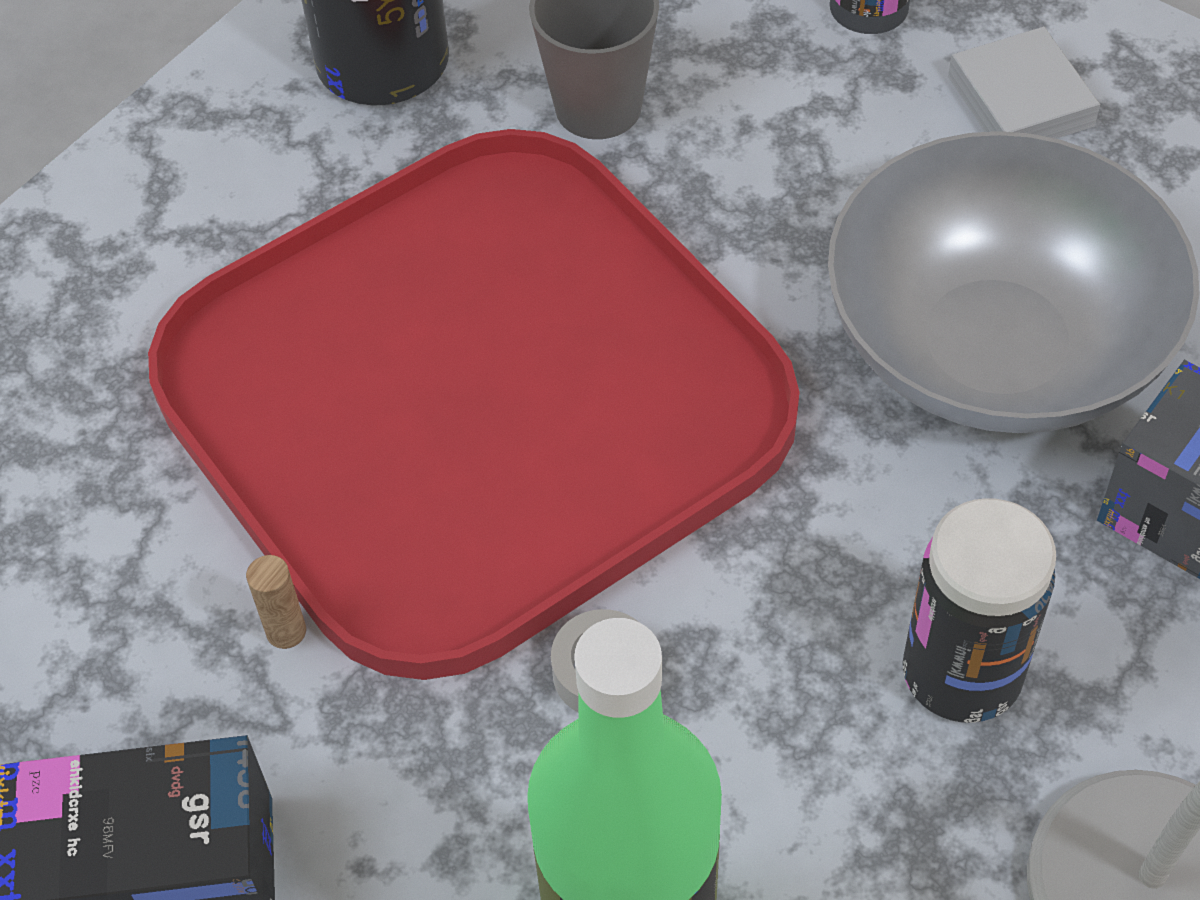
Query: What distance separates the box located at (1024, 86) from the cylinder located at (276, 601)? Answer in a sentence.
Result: I'd say 0.554 meters.
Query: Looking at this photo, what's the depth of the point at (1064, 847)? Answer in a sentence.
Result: It's about 0.948 meters away.
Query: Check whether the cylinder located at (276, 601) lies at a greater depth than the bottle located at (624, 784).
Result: yes
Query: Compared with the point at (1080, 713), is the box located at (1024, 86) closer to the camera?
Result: no
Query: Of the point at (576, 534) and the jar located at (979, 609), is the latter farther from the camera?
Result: no
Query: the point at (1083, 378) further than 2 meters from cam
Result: no
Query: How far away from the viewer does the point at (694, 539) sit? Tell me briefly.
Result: Close to 1.069 meters.
